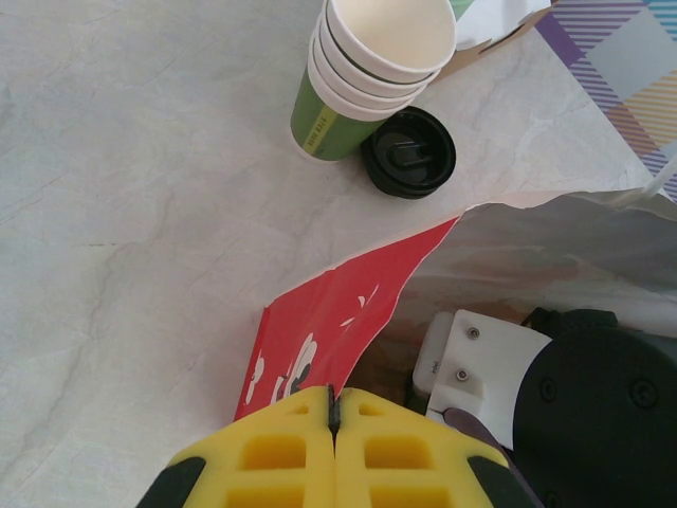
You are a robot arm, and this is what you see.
Tell me the distance from the viewpoint to the spot at pixel x=482, y=55. [centimetres]
48.7
Okay, the spot at pixel x=262, y=141 versus the spot at pixel x=292, y=467: which one's closer to the camera?
spot at pixel x=292, y=467
In this photo, does the spot at pixel x=573, y=31 lie less than 26 centimeters from the point the shot was taken from?
No.
